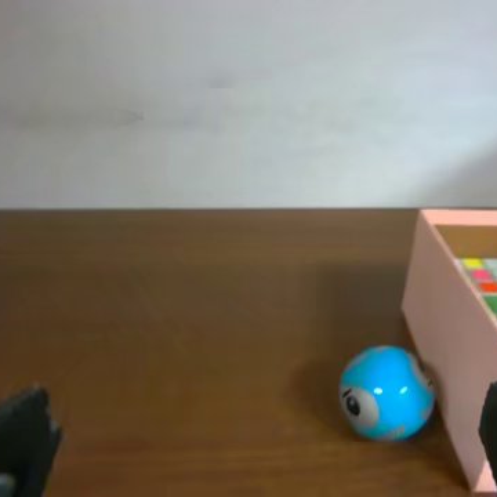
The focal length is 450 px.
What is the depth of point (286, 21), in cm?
52.0
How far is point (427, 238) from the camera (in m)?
0.353
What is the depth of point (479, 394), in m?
0.263
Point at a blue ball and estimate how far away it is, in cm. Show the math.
Location: (387, 392)
Opposite edges: (346, 416), (422, 374)
Apparent span = sqrt((422 - 346)^2 + (416 - 374)^2) = 87 px
True span: about 5.4 cm
Depth = focal length * true span / apparent span = 450 * 5.4 / 87 = 27.9 cm
